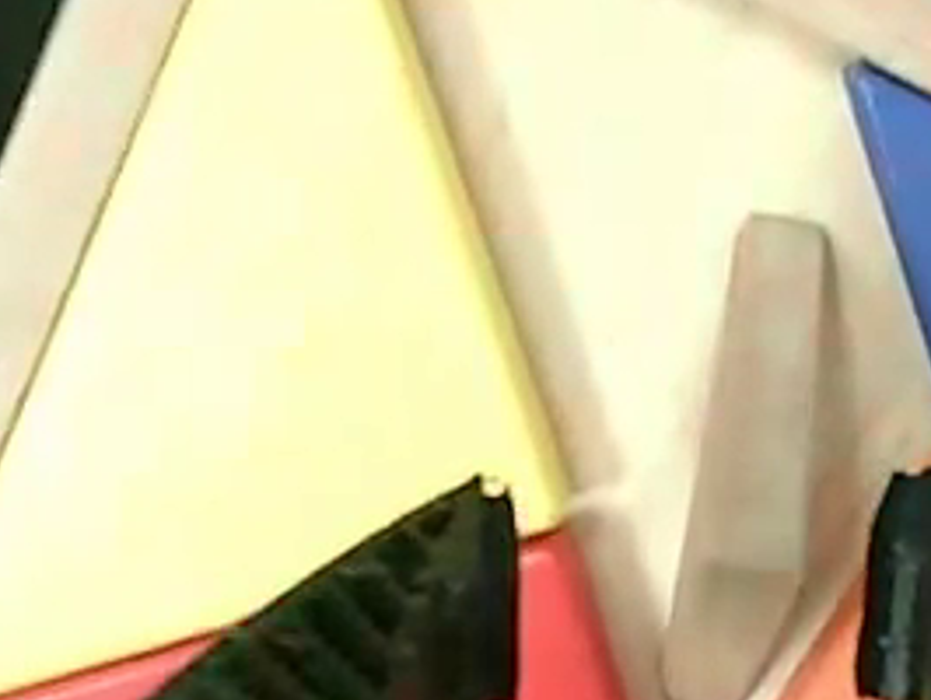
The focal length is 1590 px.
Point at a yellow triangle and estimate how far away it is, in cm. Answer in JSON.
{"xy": [278, 362], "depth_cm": 15.1}
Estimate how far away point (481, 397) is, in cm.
15.0
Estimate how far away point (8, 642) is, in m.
0.158
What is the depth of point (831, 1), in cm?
14.2
